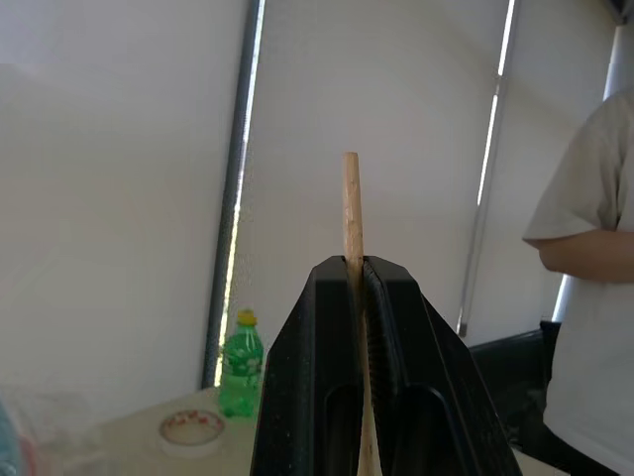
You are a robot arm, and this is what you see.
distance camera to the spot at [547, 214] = 727 mm
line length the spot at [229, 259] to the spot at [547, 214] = 655 mm
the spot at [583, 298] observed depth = 721 mm
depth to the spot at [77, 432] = 448 mm
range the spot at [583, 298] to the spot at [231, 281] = 719 mm
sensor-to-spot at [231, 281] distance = 905 mm
